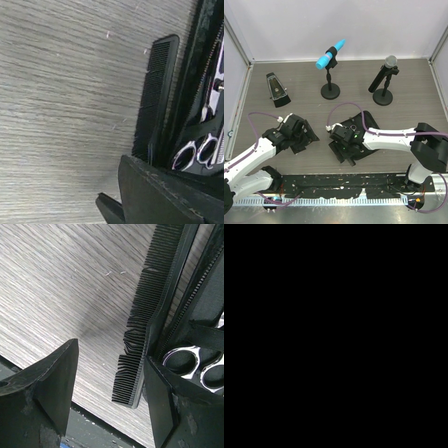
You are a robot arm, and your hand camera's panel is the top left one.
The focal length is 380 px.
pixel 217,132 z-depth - 33.2 centimetres.
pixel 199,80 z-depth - 27.2 centimetres.
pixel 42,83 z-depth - 20.8 centimetres.
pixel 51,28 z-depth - 19.3 centimetres.
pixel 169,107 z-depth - 29.1 centimetres.
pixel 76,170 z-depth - 26.4 centimetres.
